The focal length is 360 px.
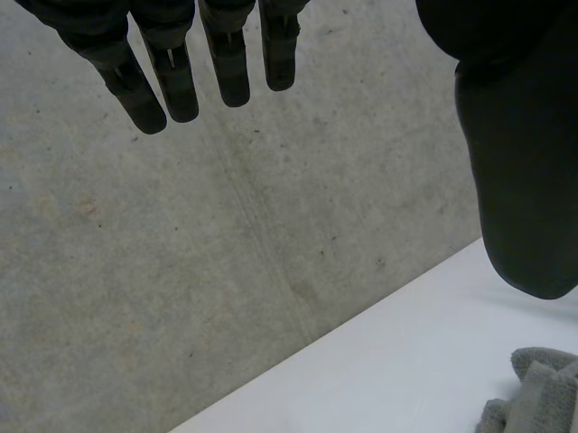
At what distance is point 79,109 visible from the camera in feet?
1.928

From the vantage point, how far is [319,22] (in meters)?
0.732

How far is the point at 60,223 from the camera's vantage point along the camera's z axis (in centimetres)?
57.5

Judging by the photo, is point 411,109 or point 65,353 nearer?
point 65,353

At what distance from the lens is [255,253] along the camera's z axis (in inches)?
26.65

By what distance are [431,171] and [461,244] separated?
0.190m

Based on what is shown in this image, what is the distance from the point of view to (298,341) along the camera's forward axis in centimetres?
70.0

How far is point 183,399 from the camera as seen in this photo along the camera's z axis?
0.629m

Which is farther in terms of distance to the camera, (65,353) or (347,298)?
(347,298)

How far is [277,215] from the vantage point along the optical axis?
27.30 inches

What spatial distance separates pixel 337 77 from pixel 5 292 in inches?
27.95

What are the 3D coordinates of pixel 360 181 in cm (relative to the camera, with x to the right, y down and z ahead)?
(15.0, -8.0, 75.4)

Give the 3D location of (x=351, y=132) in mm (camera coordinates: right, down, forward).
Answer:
(131, -185, 750)

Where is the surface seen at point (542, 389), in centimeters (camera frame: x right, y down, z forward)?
(19.6, 13.2, 27.4)

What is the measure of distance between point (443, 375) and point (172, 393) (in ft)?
1.486

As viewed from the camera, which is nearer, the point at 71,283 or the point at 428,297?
the point at 71,283

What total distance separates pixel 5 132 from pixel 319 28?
59.8 cm

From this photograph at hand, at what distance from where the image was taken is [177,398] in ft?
2.053

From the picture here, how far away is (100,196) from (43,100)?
0.579ft

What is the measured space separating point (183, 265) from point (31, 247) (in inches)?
9.37

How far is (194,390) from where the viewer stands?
63.6cm
